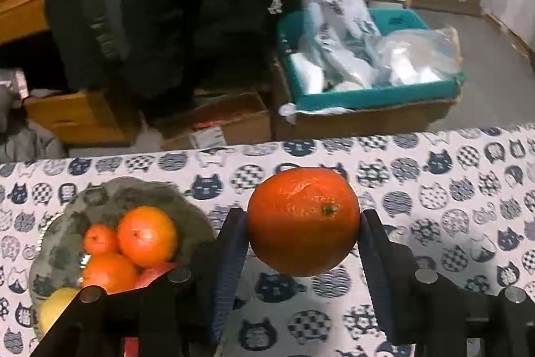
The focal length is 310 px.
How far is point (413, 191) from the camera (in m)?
0.37
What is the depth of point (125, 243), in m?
0.26
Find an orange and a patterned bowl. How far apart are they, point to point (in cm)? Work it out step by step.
Orange: pixel (301, 213), depth ≈ 10.3 cm
Patterned bowl: pixel (59, 261), depth ≈ 27.5 cm
Offset in the image plane ≈ 32.5 cm
Depth offset = 27.5 - 10.3 = 17.2 cm
Straight-line distance = sqrt(offset in the image plane^2 + depth offset^2) = sqrt(32.5^2 + 17.2^2) = 36.8 cm
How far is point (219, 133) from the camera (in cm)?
71.2
